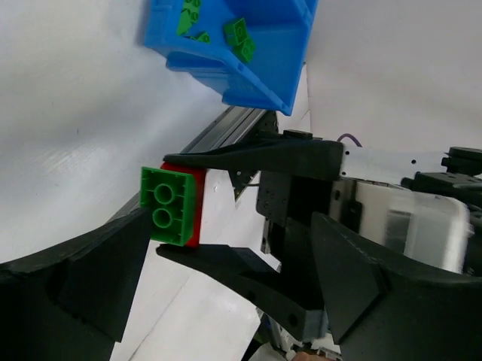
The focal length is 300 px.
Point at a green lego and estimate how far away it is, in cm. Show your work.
Location: (235, 30)
Edges: (233, 22), (239, 43)
Apparent span = √((239 − 233)² + (43 − 22)²) = 22 px
Actual span ≈ 3.5 cm
Distance = focal length × actual span ÷ apparent span = 300 × 3.5 ÷ 22 = 47.7 cm
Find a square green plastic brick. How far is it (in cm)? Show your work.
Location: (168, 192)
Edges: (165, 241), (169, 171)
Apparent span = √((169 − 165)² + (241 − 171)²) = 70 px
Actual span ≈ 4.7 cm
Distance = focal length × actual span ÷ apparent span = 300 × 4.7 ÷ 70 = 20.1 cm
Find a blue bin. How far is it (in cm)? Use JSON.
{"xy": [279, 18], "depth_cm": 45.8}
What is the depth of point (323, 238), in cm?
12.4
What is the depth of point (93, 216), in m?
0.338
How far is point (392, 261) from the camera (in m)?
0.082
